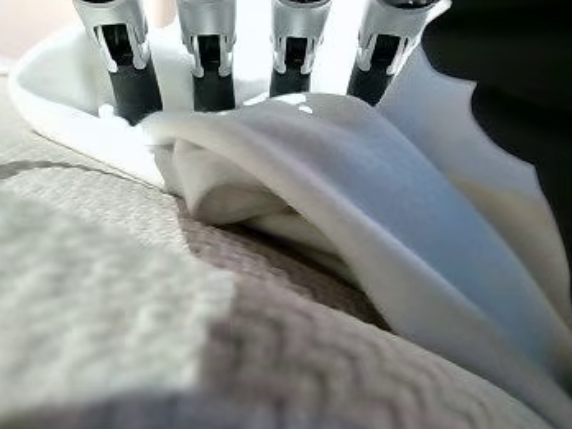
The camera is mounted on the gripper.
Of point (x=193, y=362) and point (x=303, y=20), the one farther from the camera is point (x=303, y=20).
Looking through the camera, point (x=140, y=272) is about 6.0 centimeters away.
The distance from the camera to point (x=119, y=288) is 5.6 centimeters.
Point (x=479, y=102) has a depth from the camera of 6.8 centimeters.
